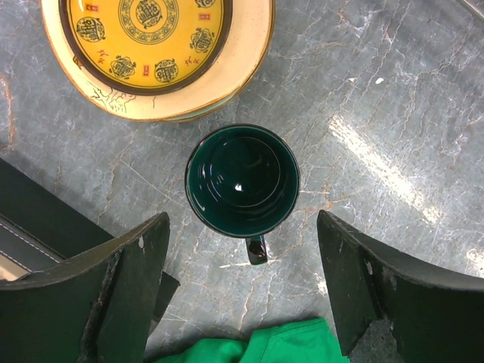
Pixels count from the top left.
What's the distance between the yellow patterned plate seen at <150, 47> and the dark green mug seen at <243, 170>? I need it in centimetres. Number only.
14.5
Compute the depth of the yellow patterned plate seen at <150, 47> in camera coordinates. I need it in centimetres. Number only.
27.1
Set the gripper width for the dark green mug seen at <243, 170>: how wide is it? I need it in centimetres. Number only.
8.7
